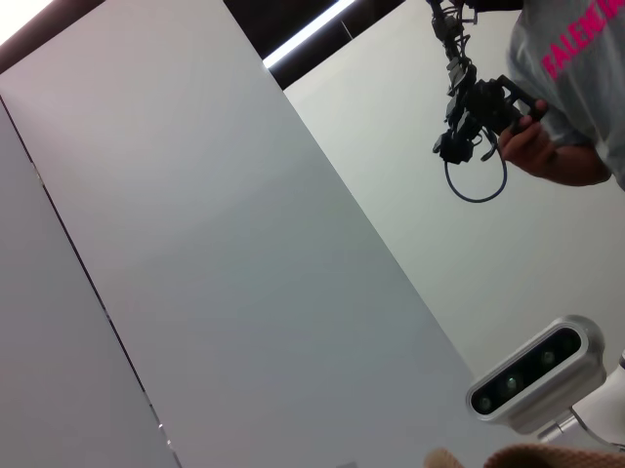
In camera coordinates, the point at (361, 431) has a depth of 0.783 m.
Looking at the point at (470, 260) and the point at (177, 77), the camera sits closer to the point at (177, 77).
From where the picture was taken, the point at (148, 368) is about 0.859 m away.
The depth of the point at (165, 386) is 0.849 m.
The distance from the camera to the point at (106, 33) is 0.973 m.
